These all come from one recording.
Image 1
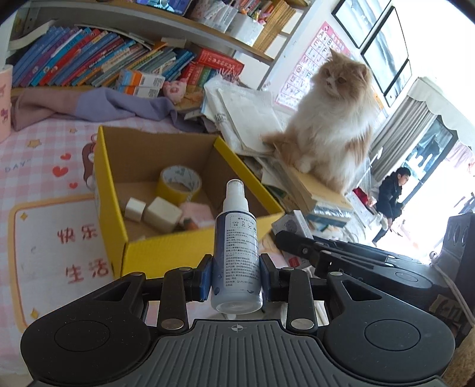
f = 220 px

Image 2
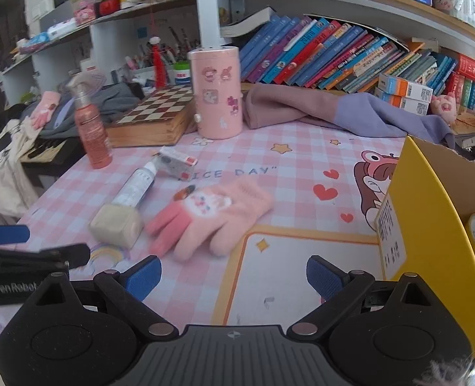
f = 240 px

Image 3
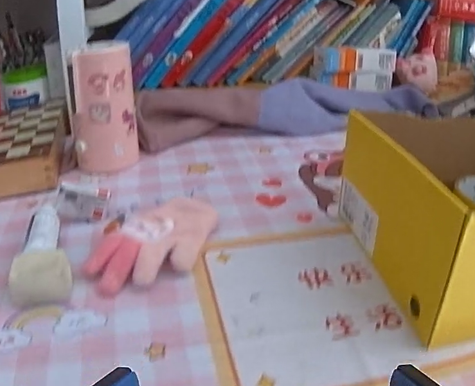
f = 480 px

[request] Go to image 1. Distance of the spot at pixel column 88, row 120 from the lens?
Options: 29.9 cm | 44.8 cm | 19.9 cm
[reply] 44.8 cm
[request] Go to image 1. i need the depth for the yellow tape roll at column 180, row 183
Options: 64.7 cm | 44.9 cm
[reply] 44.9 cm
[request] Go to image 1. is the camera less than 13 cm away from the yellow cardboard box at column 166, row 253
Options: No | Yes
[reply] No
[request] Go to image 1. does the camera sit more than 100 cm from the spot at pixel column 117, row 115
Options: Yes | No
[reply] No
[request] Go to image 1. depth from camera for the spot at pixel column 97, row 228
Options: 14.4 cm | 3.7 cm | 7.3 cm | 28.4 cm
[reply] 28.4 cm
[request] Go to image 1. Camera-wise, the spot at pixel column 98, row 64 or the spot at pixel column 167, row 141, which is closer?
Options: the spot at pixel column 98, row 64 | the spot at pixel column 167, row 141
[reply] the spot at pixel column 167, row 141
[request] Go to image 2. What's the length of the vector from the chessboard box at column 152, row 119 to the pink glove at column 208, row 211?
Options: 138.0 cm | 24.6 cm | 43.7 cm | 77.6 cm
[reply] 24.6 cm
